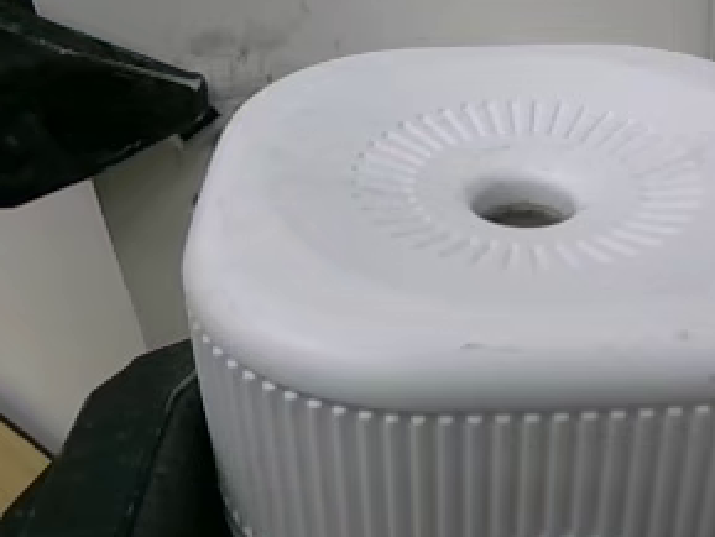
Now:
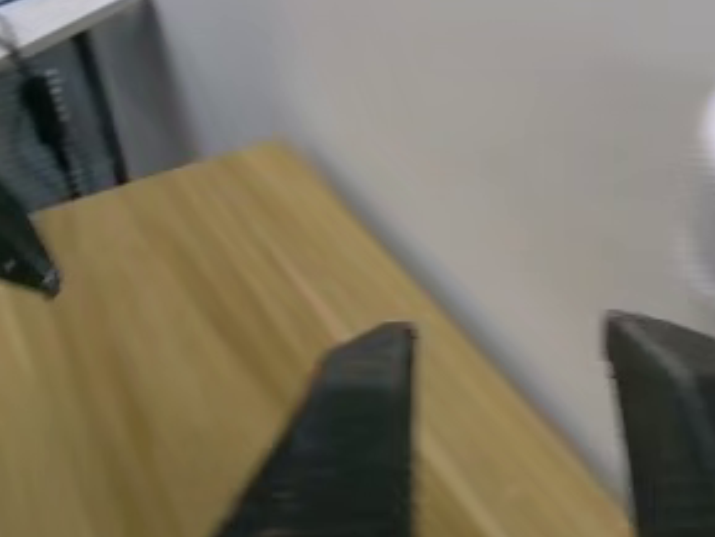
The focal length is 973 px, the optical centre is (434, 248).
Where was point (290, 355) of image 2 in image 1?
out of view
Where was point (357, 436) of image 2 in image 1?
on the gripper
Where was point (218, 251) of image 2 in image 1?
out of view
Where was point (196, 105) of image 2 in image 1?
out of view
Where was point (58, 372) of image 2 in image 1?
out of view
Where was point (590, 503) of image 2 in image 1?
out of view
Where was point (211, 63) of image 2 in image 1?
out of view
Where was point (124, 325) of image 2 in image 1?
out of view
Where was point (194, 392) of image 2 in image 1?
out of view
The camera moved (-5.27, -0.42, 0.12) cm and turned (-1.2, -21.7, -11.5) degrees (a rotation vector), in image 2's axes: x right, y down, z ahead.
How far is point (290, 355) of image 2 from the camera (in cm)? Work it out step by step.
Match in image 1: out of view, so can't triangulate
Estimated depth ≈ 51.3 cm
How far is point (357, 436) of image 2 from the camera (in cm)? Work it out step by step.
Match in image 1: it moves with the camera, so can't triangulate
Estimated depth ≈ 7.7 cm
